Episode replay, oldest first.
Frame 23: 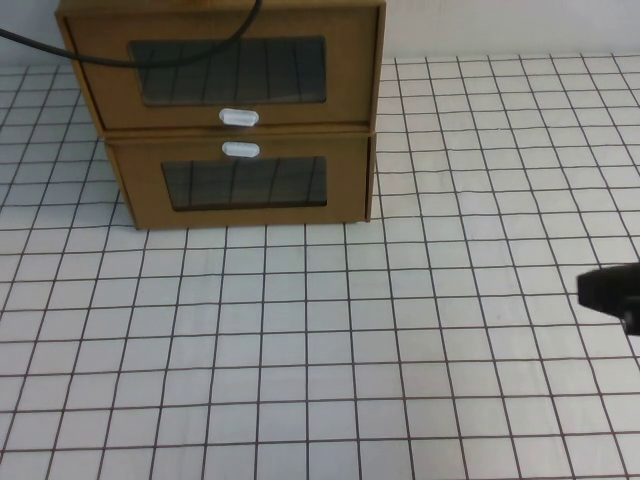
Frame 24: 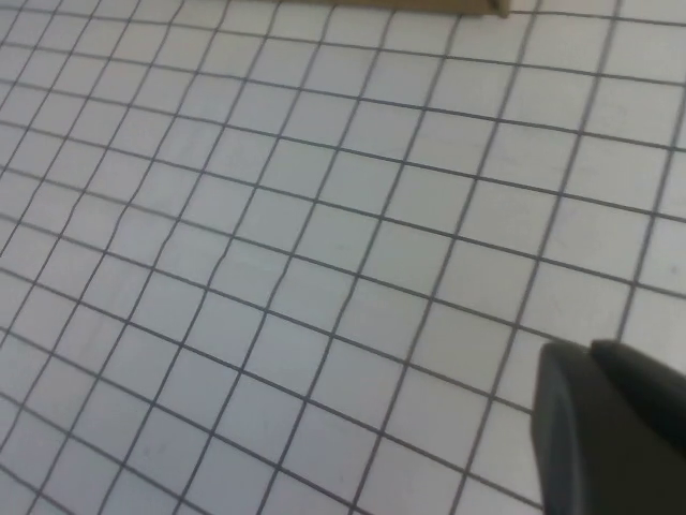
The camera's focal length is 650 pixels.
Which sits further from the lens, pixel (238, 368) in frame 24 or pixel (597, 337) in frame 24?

Pixel (238, 368) in frame 24.

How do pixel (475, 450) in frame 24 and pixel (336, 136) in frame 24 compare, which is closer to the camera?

Pixel (475, 450) in frame 24.

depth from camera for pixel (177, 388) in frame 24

Around 15.4 inches.

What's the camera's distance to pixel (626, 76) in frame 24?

Around 13.8 inches.

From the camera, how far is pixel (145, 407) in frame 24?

Around 15.6 inches.

